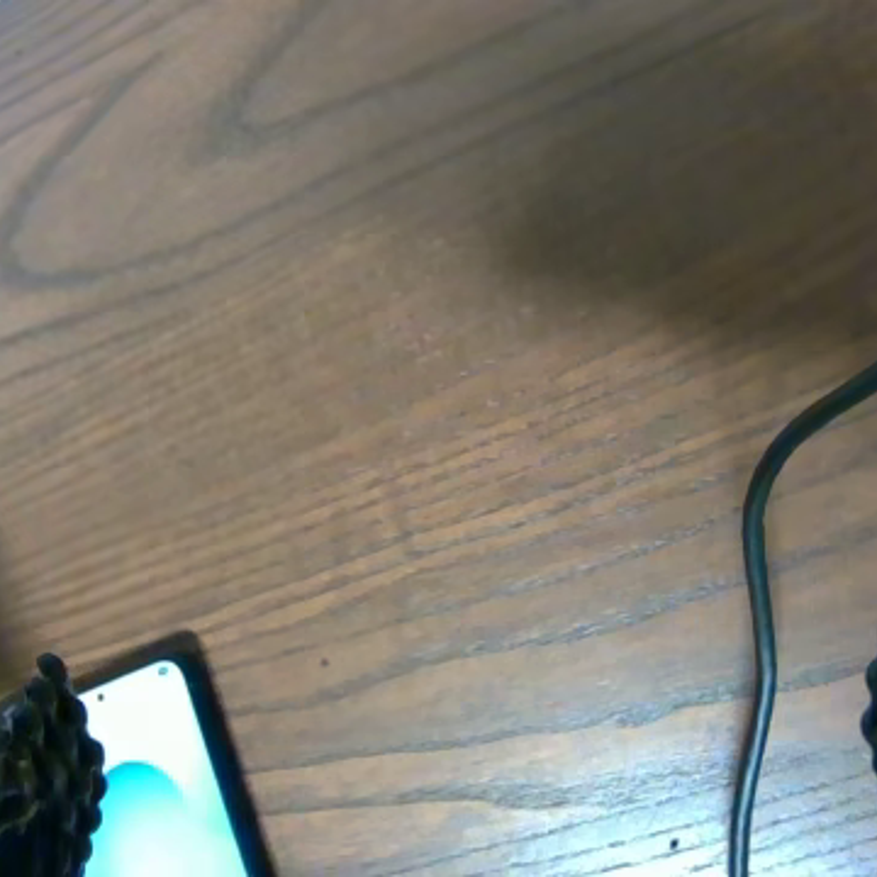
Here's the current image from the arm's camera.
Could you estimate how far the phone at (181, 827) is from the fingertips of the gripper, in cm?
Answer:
Approximately 20.1 cm.
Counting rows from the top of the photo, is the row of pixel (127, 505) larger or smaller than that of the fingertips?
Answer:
Smaller.
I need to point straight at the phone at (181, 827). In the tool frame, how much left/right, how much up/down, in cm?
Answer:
8.8 cm to the left, 14.8 cm down.
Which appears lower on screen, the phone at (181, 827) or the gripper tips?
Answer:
The phone at (181, 827).
